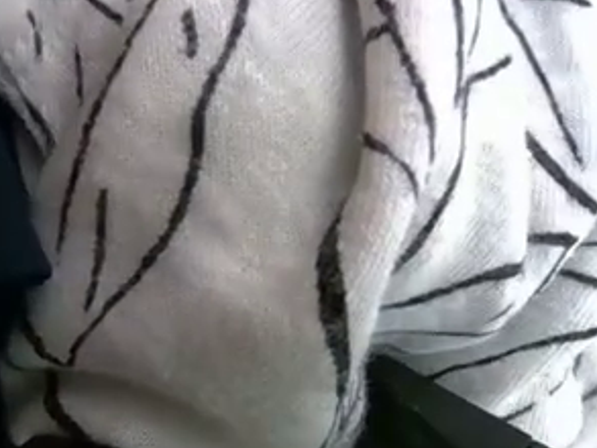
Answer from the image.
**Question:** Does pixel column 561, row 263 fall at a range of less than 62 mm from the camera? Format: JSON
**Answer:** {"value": false}

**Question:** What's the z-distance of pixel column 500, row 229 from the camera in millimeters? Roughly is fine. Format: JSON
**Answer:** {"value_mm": 87}

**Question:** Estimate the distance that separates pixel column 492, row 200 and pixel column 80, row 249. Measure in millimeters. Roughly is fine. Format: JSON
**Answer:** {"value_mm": 50}

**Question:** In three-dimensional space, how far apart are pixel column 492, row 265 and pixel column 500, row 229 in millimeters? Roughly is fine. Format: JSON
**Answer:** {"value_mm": 5}

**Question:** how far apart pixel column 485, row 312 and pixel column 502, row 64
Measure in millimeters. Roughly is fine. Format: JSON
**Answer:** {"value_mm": 31}

